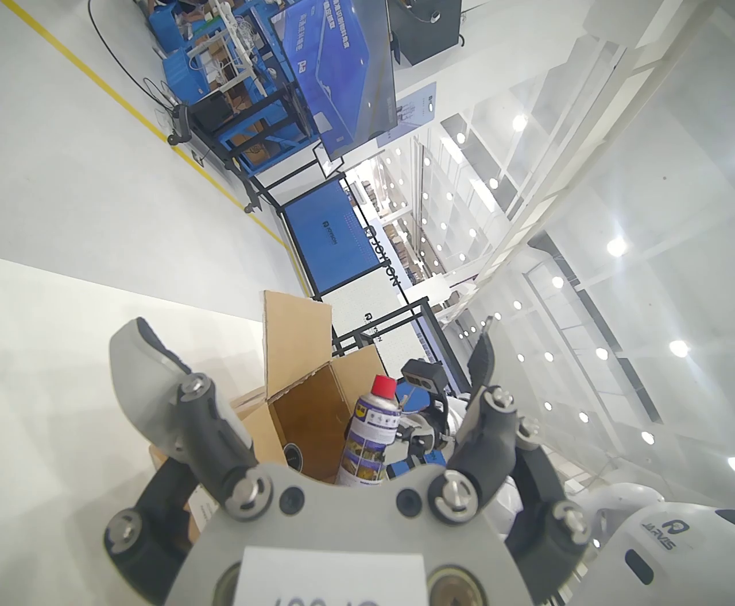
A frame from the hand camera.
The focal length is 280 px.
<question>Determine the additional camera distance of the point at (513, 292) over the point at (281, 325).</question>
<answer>19.0 ft.</answer>
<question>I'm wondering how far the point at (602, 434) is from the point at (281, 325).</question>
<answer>24.8 ft.</answer>
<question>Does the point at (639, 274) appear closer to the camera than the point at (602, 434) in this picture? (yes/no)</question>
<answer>Yes.</answer>
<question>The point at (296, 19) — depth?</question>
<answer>5.4 ft.</answer>
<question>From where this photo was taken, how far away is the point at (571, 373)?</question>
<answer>18.5 ft.</answer>
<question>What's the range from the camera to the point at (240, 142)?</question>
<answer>8.8 ft.</answer>
